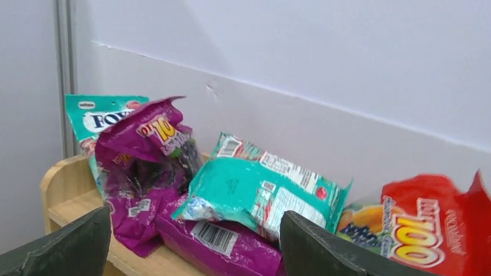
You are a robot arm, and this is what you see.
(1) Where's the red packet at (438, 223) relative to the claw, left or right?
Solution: Right.
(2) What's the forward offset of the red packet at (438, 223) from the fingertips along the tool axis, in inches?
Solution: 1.8 in.
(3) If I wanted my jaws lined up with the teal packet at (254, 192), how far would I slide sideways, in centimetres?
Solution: 5.2 cm right.
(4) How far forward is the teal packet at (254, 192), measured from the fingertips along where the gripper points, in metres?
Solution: 0.089 m.
